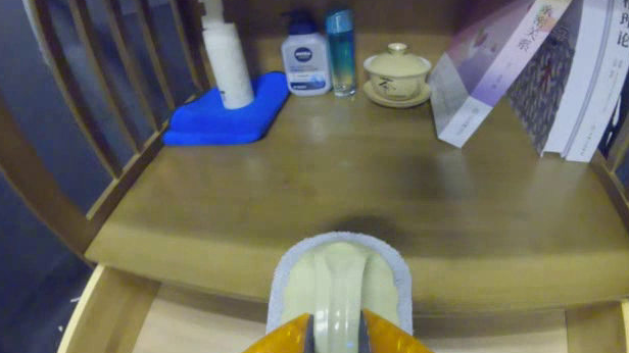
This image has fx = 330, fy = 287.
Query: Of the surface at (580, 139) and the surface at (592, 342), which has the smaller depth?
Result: The surface at (592, 342).
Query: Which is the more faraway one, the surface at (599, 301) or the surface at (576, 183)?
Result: The surface at (576, 183).
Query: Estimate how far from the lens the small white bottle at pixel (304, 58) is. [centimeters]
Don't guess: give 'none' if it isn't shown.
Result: 40.4 cm.
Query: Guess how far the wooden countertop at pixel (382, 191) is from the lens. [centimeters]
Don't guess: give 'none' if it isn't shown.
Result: 28.8 cm.
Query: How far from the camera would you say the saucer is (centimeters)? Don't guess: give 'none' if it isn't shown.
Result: 38.6 cm.
